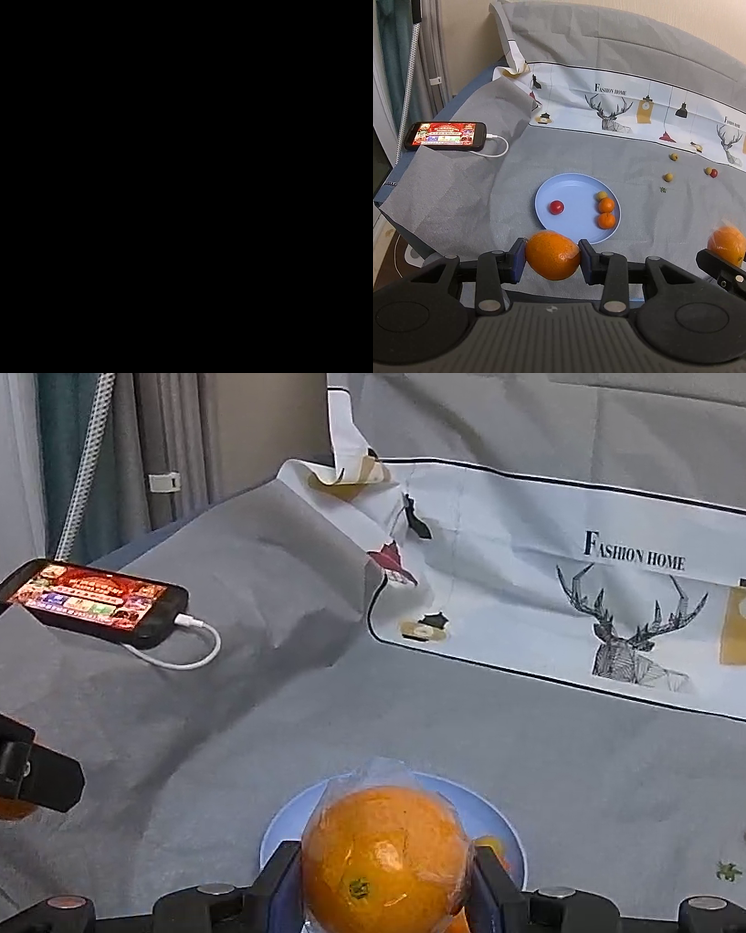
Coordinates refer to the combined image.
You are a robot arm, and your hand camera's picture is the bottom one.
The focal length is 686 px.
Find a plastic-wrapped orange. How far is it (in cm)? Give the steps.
Location: (383, 867)
Edge pixels: (301, 863), (465, 882)
Apparent size = sqrt((465 - 301)**2 + (882 - 863)**2) = 165 px
True size ~ 3.1 cm
Depth = focal length * true size / apparent size = 686 * 3.1 / 165 = 12.9 cm
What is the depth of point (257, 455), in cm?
119.6
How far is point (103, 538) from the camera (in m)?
1.023
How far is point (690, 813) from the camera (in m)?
0.569
